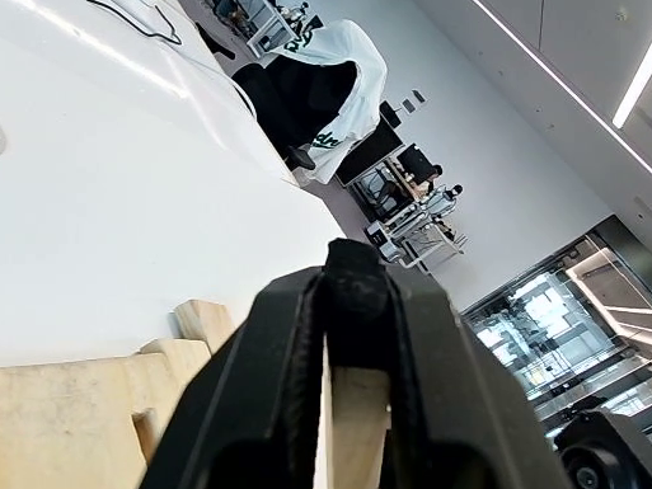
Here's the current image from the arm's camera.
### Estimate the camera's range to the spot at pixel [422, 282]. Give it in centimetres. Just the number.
8.0

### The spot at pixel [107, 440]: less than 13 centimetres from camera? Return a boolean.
False

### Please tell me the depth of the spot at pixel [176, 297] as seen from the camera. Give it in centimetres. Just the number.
30.4

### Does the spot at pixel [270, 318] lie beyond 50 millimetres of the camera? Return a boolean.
True

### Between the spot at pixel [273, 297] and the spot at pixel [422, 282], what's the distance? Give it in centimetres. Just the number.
3.1

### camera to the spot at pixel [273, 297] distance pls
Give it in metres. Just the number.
0.078

